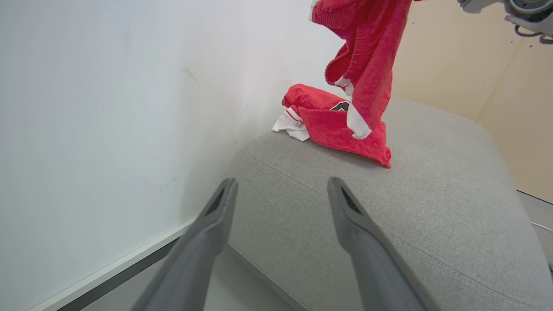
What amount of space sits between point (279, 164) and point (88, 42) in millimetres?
324

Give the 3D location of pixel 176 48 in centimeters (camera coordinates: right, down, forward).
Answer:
(-17.2, -18.5, 38.9)

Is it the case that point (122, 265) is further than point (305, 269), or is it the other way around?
point (122, 265)

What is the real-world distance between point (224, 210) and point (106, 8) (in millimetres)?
362

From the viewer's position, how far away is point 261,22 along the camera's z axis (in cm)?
51.6

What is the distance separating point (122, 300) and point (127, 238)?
5.30 inches

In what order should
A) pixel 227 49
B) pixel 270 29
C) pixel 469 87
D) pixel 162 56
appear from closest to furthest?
pixel 162 56
pixel 227 49
pixel 270 29
pixel 469 87

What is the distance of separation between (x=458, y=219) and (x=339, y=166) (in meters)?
0.188

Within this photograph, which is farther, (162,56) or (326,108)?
(326,108)

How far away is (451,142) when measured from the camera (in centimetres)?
53.0

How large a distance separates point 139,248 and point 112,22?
17.29 inches

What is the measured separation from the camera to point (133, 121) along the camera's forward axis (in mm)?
379

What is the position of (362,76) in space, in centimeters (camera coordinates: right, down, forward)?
(11.5, -10.5, 29.9)

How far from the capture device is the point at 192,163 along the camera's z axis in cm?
51.9

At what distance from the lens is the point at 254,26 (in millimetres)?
506

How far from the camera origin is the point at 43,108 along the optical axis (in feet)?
0.910

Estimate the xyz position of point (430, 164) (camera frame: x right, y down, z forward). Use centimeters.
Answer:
(29.5, 1.8, 42.0)

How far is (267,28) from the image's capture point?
53.8 cm

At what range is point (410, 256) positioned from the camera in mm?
281

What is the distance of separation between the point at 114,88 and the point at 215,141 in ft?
0.808

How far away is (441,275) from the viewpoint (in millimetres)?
266

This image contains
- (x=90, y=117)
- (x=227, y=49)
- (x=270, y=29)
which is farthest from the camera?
(x=270, y=29)

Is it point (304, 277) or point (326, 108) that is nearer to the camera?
point (304, 277)
